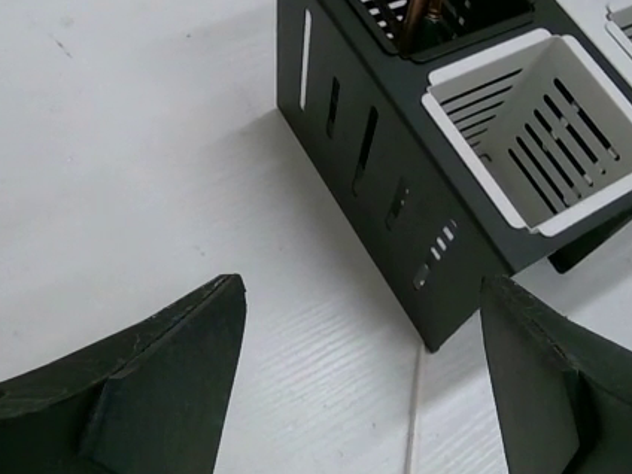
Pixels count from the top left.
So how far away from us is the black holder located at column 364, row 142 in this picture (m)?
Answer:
About 0.279 m
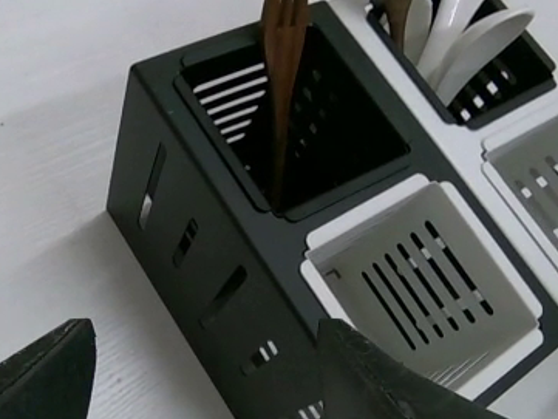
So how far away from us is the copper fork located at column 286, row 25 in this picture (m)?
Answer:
About 0.274 m
